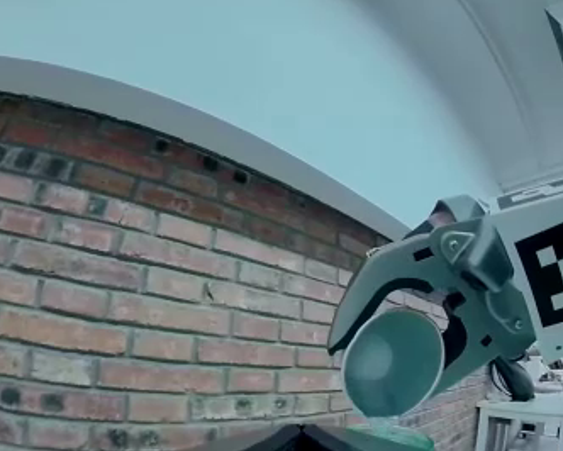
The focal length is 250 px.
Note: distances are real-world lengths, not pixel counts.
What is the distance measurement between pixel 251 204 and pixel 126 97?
0.346 m

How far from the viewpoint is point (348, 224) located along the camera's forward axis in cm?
81.6

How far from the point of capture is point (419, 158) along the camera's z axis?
3.227 ft

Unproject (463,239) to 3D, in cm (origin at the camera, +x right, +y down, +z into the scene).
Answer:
(10.3, 0.3, 12.9)

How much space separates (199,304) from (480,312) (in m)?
0.469

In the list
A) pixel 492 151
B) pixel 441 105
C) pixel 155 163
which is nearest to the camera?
pixel 155 163

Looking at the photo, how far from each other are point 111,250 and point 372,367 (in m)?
0.476

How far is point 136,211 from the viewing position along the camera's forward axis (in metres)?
0.486

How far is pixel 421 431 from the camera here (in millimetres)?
722

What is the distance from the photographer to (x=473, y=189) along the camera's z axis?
144.8cm

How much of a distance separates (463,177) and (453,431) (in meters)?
1.431

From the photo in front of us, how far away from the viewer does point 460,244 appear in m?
0.131

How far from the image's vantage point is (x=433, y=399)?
0.822 meters

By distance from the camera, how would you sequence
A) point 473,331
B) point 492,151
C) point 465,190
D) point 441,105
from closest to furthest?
point 473,331 → point 465,190 → point 441,105 → point 492,151

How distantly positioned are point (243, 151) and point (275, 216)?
0.590 feet

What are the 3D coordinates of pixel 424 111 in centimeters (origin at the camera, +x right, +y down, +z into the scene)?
(72.0, -63.2, 125.4)

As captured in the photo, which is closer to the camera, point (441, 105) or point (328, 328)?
point (328, 328)

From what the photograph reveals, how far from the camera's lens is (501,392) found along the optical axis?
1.174m

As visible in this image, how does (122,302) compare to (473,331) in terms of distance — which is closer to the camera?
(473,331)

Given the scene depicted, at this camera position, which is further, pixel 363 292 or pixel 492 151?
pixel 492 151

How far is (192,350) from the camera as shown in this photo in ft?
1.444

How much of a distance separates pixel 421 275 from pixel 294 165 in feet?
1.543

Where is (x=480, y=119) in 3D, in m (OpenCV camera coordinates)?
(1.796, -1.105, 2.076)
